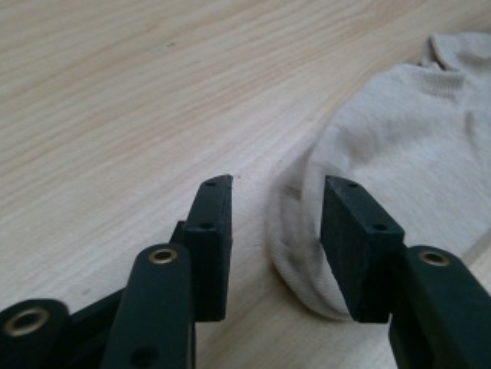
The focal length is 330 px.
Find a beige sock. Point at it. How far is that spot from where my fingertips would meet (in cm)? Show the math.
Where the fingertips would meet: at (274, 206), depth ≈ 11.4 cm
Beige sock: at (441, 137), depth ≈ 15.0 cm
Ahead = object depth − fingertip depth = 15.0 − 11.4 = 3.6 cm
Right of the fingertips ≈ 7.9 cm
Down from the fingertips ≈ -2.9 cm
Total distance = √(ahead² + right² + down²) = √(3.6² + 7.9² + (-2.9)²) = 9.2 cm
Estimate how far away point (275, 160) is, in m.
0.16
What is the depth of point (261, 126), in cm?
17.1
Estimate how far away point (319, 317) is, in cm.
12.5
